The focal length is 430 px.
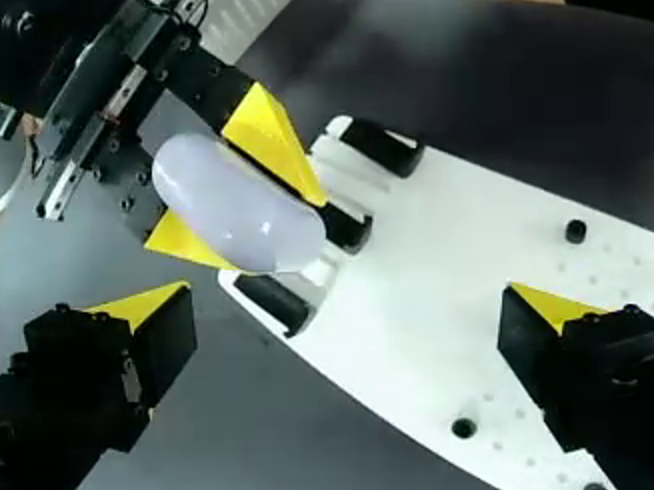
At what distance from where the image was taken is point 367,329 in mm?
248

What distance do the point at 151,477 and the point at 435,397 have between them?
226mm

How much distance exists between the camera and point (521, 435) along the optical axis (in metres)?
0.19

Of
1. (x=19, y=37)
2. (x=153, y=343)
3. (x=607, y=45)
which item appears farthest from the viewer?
(x=607, y=45)

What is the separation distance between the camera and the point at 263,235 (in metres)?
0.12

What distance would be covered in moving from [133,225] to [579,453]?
0.23 m

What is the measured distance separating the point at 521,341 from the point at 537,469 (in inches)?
5.29

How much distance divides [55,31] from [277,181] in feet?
0.36

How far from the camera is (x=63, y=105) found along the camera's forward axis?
0.14 m

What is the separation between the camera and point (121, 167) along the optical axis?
0.517 ft

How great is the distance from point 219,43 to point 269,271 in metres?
0.37

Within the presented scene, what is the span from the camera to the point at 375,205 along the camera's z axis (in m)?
0.28

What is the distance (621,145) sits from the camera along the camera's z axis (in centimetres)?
21.8

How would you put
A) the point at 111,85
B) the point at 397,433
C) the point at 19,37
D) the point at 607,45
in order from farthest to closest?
the point at 607,45 → the point at 397,433 → the point at 111,85 → the point at 19,37

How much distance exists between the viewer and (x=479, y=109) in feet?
0.91

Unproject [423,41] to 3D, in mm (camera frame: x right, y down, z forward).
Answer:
(82, -172, 325)

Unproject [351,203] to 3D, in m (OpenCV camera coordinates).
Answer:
(0.016, -0.028, 0.286)

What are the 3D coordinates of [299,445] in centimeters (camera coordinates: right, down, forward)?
(-1.9, 12.6, 24.3)

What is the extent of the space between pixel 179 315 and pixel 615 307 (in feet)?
0.68

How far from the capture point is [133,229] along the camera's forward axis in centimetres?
15.9

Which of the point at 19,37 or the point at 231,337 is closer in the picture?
the point at 19,37

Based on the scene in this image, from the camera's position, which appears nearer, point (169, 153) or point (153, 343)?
point (153, 343)

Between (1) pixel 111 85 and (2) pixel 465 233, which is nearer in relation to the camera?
(1) pixel 111 85
